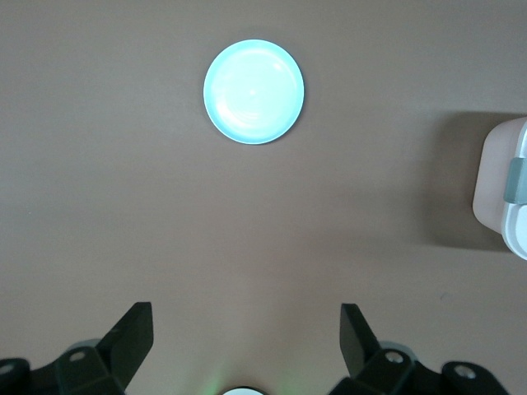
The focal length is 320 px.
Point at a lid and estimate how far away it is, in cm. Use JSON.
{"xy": [515, 213], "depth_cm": 45.5}
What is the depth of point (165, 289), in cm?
68.4
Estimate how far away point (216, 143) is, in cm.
62.3
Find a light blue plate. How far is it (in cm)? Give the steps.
Position in the image: (253, 88)
Edge pixels: (253, 39), (253, 143)
Apparent size = 143 - 39 = 104 px
Physical size: about 18.5 cm
Depth = focal length * physical size / apparent size = 320 * 18.5 / 104 = 56.9 cm
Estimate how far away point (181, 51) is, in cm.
59.9
